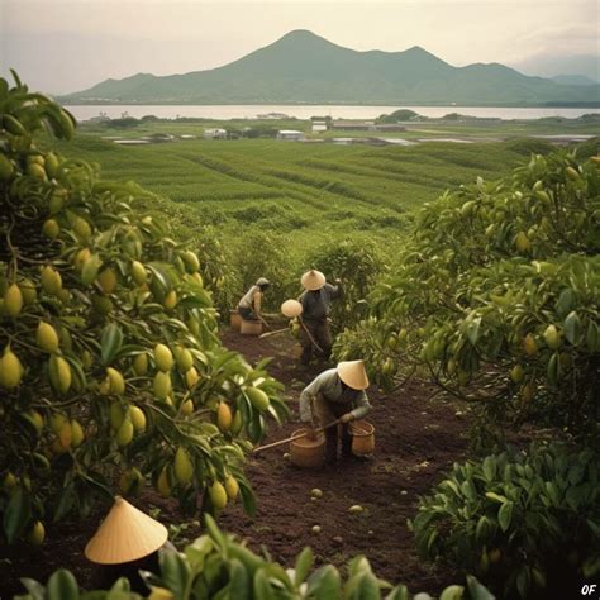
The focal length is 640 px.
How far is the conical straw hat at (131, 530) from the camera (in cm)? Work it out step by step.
Endpoints: (130, 502), (93, 563)
Real size ≈ 24.2 cm
Size in the image = √((130 − 93)² + (563 − 502)²) = 71 px
Distance from the camera = focal length × real size / size in the image = 640 × 24.2 / 71 = 218.1 cm
